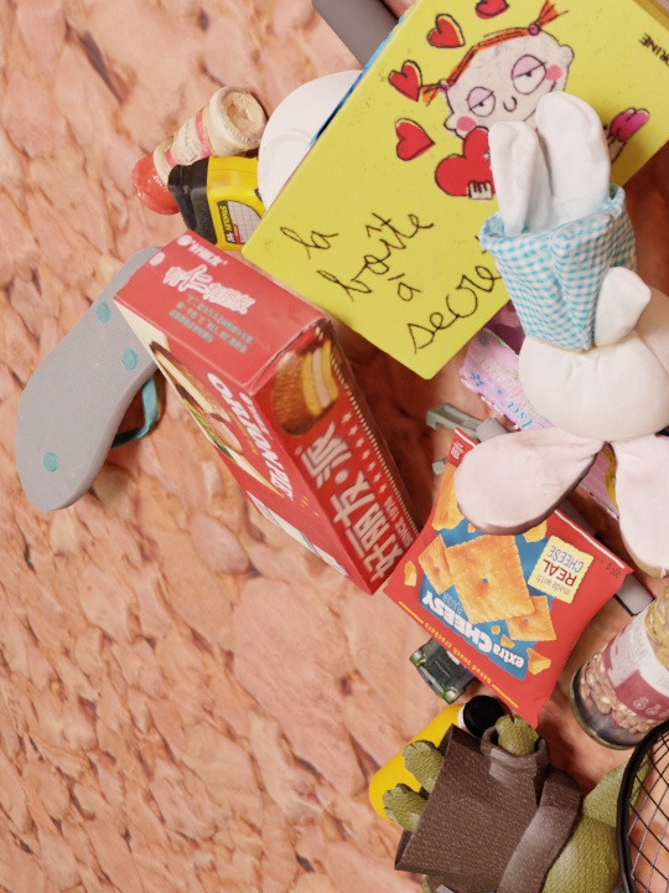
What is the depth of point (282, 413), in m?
0.637
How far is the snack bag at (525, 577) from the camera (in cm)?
67.0
